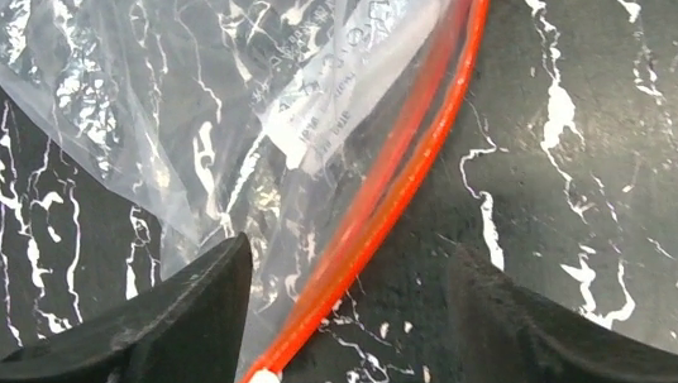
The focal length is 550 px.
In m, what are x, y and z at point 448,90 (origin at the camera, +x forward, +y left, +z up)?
(0.244, -0.049, 0.045)

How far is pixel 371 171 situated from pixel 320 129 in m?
0.034

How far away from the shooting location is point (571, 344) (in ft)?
0.260

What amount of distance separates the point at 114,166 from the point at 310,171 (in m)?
0.119

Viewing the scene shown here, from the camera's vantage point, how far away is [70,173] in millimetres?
323

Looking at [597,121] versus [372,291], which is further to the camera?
[372,291]

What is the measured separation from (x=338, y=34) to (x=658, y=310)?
0.612ft

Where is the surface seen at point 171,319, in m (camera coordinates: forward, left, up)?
(0.091, 0.028, -0.021)

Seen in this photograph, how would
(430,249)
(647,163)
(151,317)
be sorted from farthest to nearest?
(430,249) → (647,163) → (151,317)

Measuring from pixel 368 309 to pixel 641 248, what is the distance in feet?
0.408

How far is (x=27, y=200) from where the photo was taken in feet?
1.095

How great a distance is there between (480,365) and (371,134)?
167 millimetres

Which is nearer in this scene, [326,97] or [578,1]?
[578,1]

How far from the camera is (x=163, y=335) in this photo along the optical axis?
0.086m

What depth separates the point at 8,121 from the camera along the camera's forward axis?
0.338 m

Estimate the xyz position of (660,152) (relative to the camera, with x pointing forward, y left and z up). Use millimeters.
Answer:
(223, -135, 16)

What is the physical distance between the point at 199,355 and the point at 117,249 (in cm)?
23.3

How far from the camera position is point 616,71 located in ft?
0.748

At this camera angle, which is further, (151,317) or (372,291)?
(372,291)

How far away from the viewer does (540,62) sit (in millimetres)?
238

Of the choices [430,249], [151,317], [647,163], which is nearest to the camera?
[151,317]

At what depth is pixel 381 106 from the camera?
10.30 inches

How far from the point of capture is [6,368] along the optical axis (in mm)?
69
